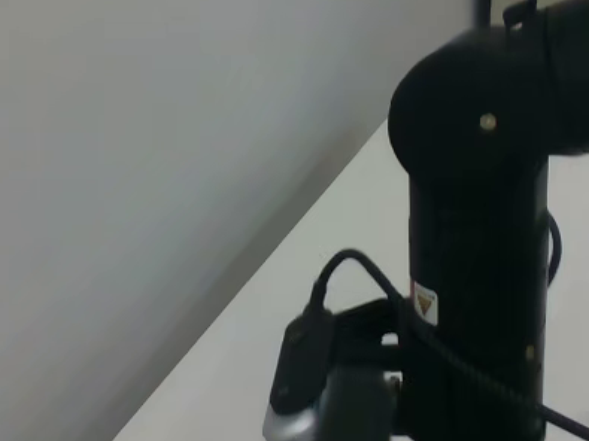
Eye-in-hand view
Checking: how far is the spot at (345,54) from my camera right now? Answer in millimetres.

1105 mm

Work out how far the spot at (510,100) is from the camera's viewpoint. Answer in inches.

14.2 in

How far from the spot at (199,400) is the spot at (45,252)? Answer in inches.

7.1 in

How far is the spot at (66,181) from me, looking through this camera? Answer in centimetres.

76.6 cm

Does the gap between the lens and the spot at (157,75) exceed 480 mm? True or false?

true

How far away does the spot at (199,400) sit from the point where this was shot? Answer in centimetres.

78.3 cm

